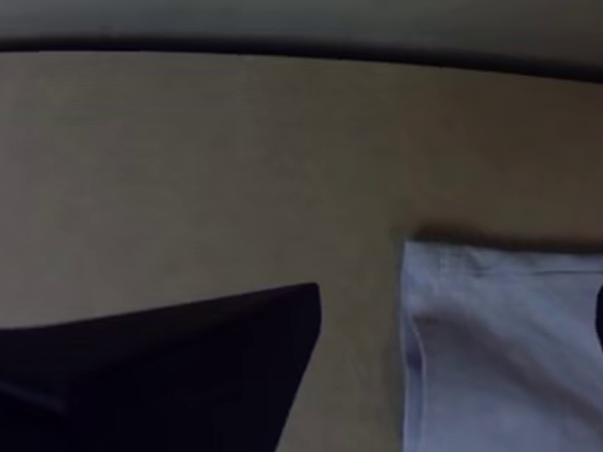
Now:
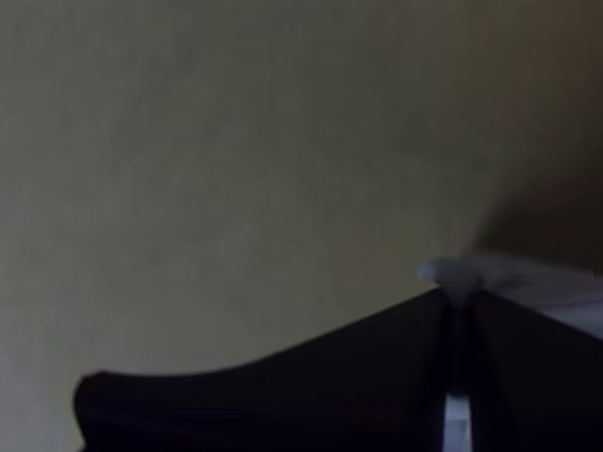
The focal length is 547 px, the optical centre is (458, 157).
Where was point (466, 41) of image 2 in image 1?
[381, 279]
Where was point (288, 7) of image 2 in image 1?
[175, 239]
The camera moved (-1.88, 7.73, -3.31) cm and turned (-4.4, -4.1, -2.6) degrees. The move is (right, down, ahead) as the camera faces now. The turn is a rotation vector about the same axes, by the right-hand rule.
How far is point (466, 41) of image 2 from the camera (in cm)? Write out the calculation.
Same point in image 1: (381, 279)
Lens distortion: small
Corrected for the turn = (381, 279) rotated by (4.4, 4.1, 2.6) degrees = (417, 232)
Parallax in y = 232 - 41 = 191 px
Pixels from centre = 232 - 157 = 75 px
Depth = (focal length * move down - pixels from centre * move ahead) / parallax = (547 * 7.73 - 75 * (-3.31)) / 191 = (4228.31 - (-248.25)) / 191 = 4476.56 / 191 = 23.4 cm
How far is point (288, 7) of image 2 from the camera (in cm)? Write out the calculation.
Same point in image 1: (175, 239)
Lens distortion: too large to triangulate
Depth ≈ 22.4 cm
